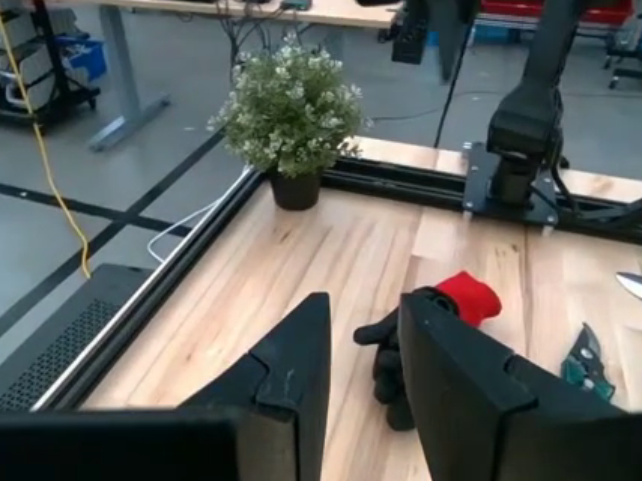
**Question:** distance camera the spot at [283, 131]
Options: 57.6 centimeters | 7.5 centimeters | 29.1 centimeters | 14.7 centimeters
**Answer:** 57.6 centimeters

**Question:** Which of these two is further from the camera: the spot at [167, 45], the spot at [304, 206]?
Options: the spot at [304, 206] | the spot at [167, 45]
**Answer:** the spot at [167, 45]

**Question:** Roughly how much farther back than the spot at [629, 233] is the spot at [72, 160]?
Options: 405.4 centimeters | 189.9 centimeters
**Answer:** 189.9 centimeters

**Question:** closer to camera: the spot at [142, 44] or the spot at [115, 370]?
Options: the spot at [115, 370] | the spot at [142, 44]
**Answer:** the spot at [115, 370]

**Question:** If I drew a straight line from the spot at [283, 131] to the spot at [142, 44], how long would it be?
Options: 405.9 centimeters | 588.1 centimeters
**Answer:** 405.9 centimeters

